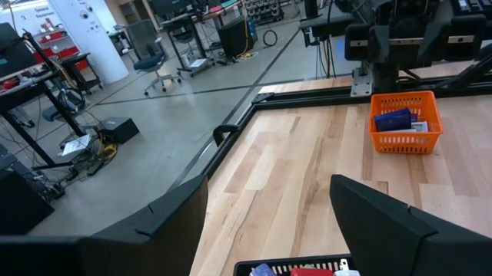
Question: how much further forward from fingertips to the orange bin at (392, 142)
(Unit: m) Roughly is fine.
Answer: 0.33

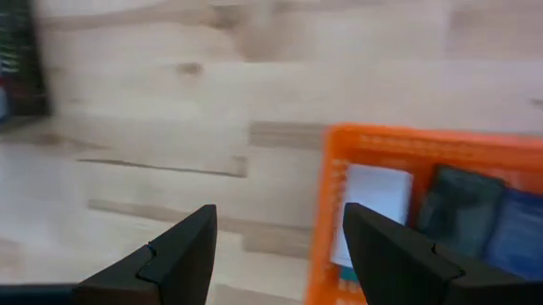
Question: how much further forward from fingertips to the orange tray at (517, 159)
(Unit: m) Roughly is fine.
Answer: 0.07

